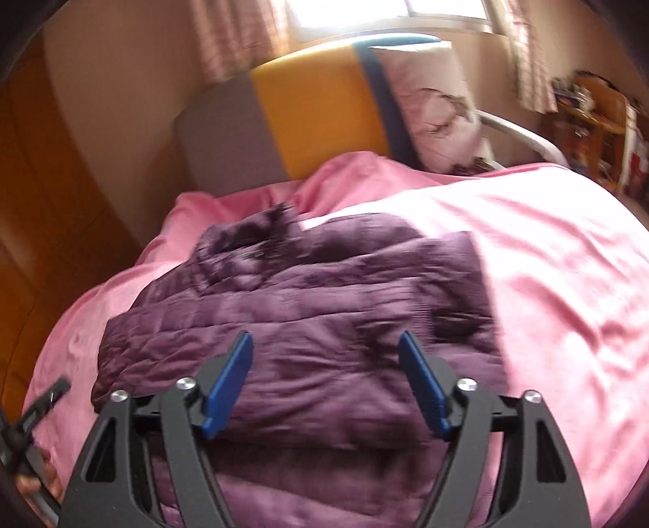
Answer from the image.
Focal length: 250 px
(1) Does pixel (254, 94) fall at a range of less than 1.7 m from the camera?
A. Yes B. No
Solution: A
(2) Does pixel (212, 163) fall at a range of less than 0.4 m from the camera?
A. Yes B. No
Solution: B
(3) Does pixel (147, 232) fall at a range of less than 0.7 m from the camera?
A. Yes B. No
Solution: B
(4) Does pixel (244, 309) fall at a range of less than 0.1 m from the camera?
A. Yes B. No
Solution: B
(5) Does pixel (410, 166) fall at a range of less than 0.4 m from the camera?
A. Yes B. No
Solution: B
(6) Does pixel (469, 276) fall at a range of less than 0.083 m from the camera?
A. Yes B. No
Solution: B
